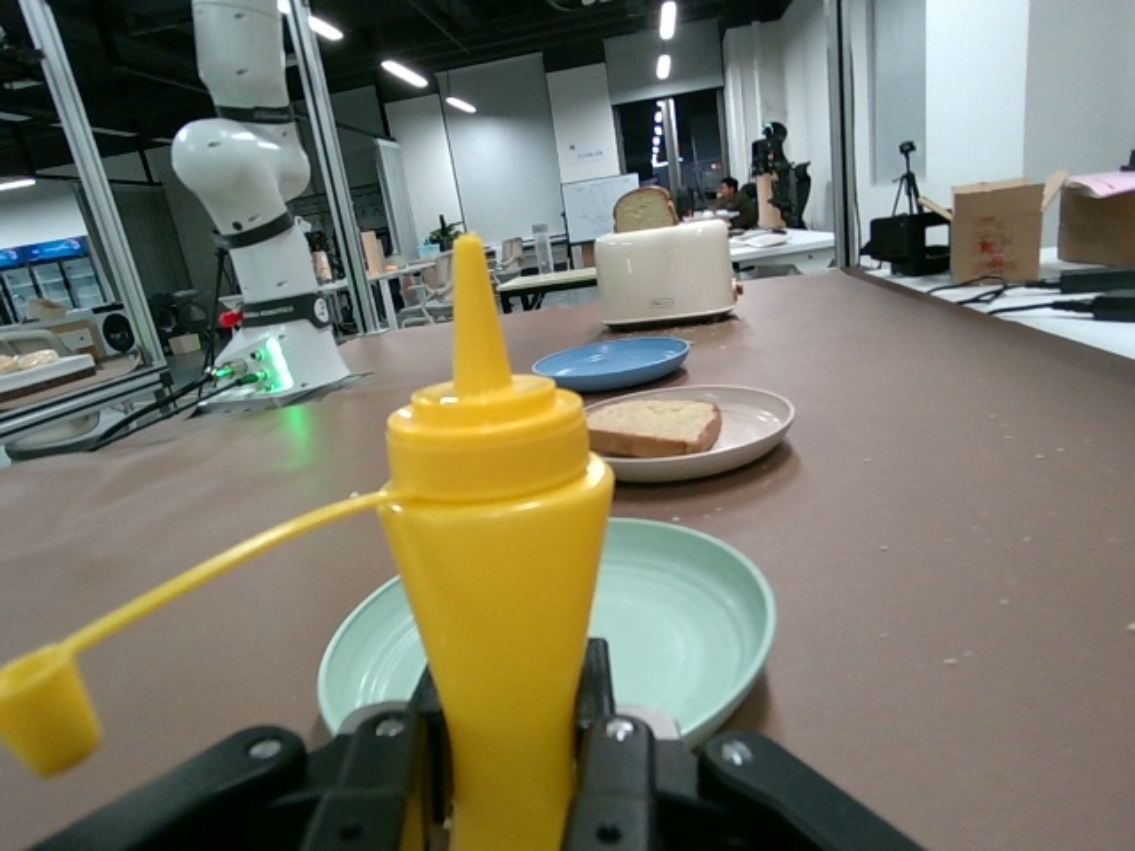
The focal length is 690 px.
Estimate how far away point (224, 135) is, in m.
0.914
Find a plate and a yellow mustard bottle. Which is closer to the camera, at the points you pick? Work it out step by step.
Plate: pixel (683, 610), depth ≈ 33.1 cm
Yellow mustard bottle: pixel (493, 513), depth ≈ 10.5 cm
Depths: 10.5 < 33.1
Closer: yellow mustard bottle
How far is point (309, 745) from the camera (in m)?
0.284
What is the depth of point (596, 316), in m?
1.416
